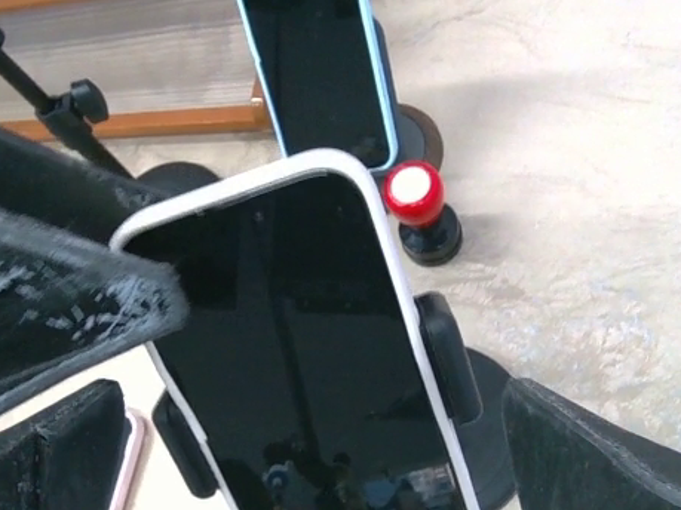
Listing them right to left as the camera sees them, which should I name first, the red knob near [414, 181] or the phone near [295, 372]?
(A) the red knob
(B) the phone
(A)

Scrolling through this picture from its upper end, which of the red knob or the phone do you come across first?
(A) the phone
(B) the red knob
(B)

To carry something from the phone over to the red knob, which direction in the camera image does the arm travel, left or right?
(A) right
(B) left
(A)

If this scene were split into depth-ordered layers for compositing, would the layer for the red knob sit above the layer for the phone?
(A) yes
(B) no
(B)

